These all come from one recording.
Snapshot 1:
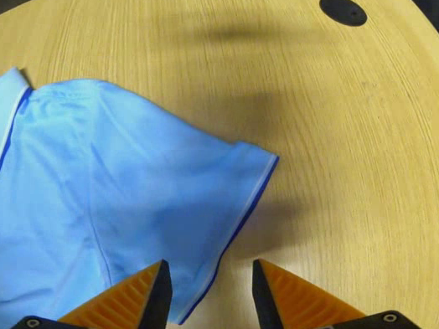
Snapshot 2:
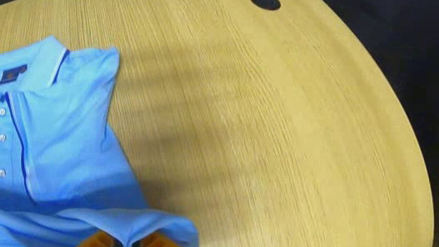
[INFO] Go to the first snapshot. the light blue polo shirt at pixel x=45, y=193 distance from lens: 17 cm.
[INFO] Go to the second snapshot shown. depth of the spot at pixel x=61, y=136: 24 cm.
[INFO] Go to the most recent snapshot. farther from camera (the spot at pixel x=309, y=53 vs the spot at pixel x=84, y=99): The spot at pixel x=309, y=53.
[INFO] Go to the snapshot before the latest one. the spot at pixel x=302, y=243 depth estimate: 16 cm.
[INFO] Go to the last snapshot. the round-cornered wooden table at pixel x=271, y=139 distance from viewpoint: 29 cm.
